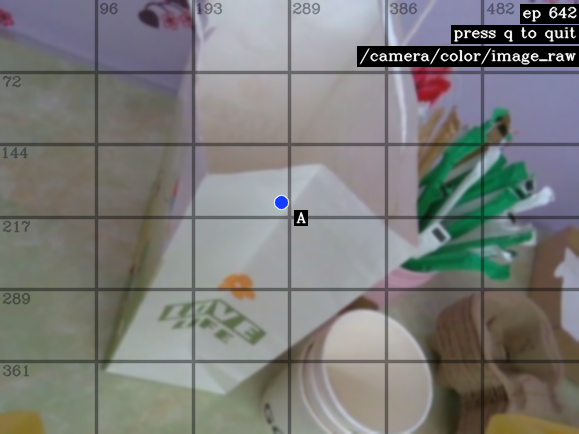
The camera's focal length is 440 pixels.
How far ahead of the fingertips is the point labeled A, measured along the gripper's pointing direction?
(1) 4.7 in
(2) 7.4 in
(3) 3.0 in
1
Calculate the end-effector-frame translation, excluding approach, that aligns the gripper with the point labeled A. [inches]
0.3 in to the right, 0.1 in up
